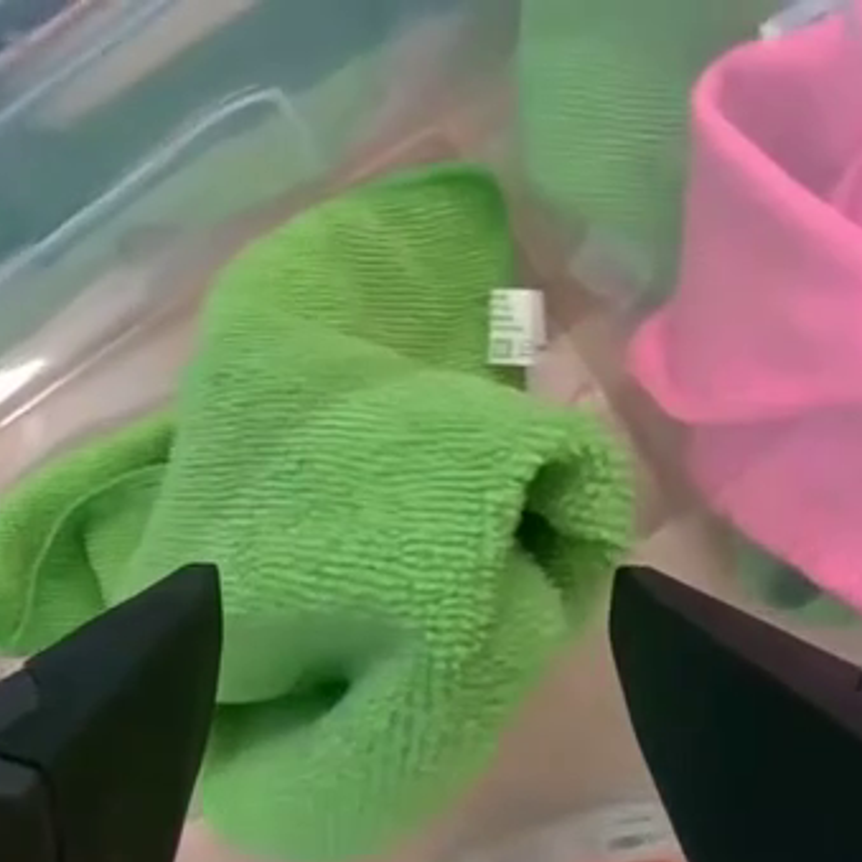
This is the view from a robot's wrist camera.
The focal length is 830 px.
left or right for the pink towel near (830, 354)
right
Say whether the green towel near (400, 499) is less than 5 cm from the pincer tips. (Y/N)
Y
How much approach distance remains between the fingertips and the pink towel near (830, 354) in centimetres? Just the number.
8.4
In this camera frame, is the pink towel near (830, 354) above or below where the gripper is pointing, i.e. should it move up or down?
up
